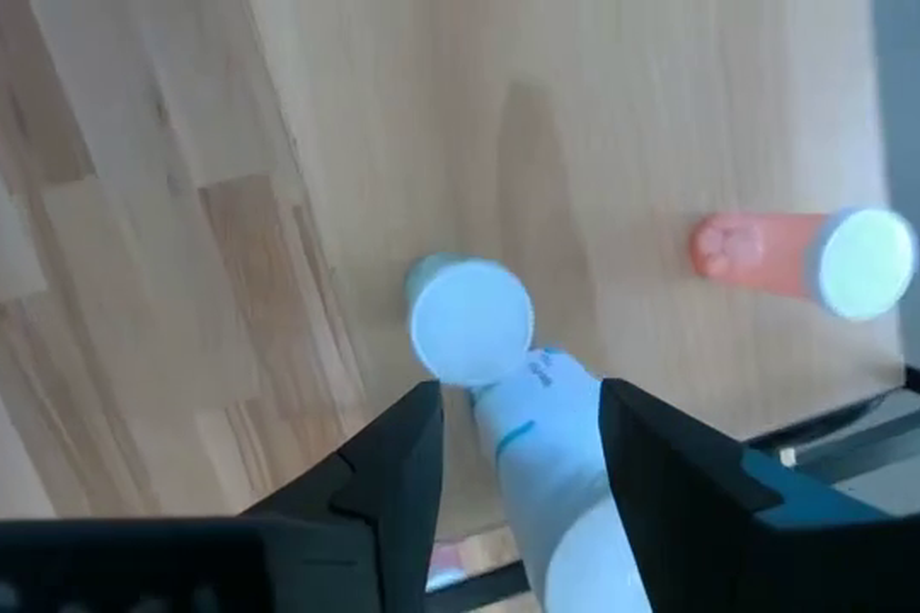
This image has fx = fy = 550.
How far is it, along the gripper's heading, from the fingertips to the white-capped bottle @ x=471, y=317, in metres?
0.011
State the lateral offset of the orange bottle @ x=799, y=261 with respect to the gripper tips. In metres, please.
0.071 to the right
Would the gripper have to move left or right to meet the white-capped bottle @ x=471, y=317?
left
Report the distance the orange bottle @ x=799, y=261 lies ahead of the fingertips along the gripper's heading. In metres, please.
0.039
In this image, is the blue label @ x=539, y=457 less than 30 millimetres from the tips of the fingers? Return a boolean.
True
